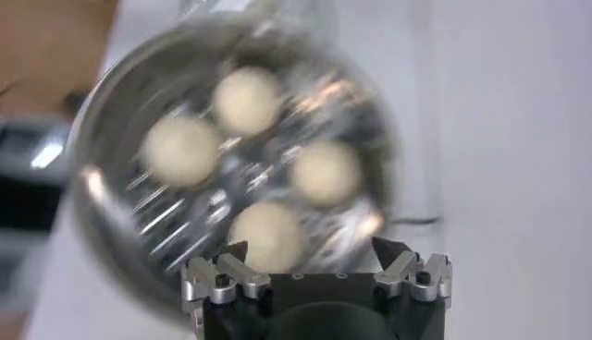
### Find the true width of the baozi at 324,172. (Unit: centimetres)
7.0 cm

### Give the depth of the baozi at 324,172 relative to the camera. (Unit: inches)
12.7 in

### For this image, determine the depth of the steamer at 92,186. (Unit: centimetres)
27.3 cm

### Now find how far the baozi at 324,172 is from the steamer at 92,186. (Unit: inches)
8.6 in

